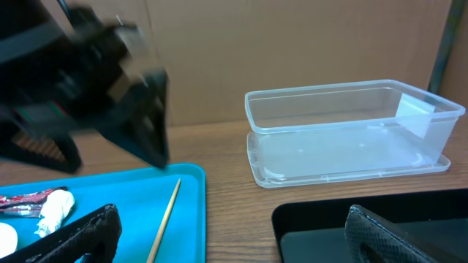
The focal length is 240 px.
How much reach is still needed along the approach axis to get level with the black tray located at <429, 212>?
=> About 15.6 cm.
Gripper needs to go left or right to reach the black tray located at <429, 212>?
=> Right.
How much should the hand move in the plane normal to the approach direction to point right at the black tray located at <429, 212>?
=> Right by 24.8 cm; down by 14.6 cm.
